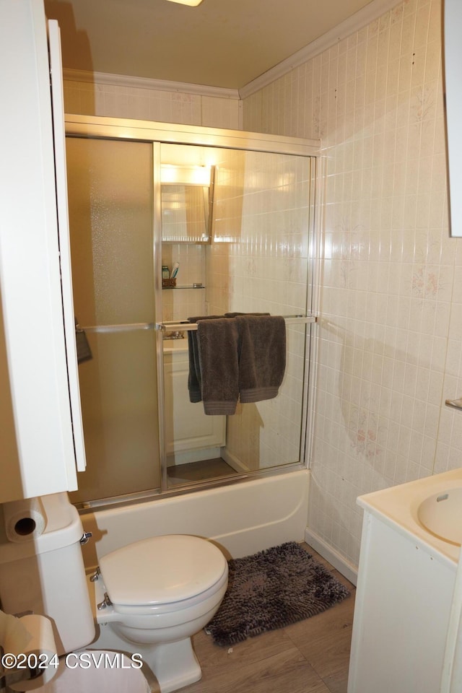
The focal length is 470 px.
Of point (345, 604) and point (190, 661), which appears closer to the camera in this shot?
point (190, 661)

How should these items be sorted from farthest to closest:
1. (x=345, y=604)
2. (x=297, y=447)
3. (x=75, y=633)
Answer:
(x=297, y=447) > (x=345, y=604) > (x=75, y=633)

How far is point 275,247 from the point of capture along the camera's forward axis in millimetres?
2191

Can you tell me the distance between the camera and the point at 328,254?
2.07 m

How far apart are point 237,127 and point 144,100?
0.56m

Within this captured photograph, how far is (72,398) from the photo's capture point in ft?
2.84

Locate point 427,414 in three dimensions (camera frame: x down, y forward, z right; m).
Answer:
(0.24, 1.60, 0.68)

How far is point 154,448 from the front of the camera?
201cm

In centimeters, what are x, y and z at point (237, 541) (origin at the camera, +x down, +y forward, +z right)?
(91, 216, 3)

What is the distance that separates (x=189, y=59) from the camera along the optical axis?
221 cm

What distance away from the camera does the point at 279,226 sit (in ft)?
7.11

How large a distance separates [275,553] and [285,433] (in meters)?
0.56

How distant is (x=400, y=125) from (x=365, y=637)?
1.62 meters

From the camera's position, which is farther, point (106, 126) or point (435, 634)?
point (106, 126)

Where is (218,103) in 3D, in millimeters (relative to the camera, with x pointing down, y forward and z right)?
(-1406, 2691, -73)

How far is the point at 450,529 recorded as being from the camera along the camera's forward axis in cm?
124

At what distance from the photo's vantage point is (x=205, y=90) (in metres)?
2.63

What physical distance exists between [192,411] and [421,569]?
1.22 meters

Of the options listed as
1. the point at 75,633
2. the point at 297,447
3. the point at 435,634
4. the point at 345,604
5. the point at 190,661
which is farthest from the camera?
the point at 297,447

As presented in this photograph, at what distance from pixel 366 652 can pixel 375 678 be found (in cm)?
6

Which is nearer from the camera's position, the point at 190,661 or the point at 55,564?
the point at 55,564

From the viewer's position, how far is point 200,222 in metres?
2.09

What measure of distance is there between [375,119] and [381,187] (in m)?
0.26
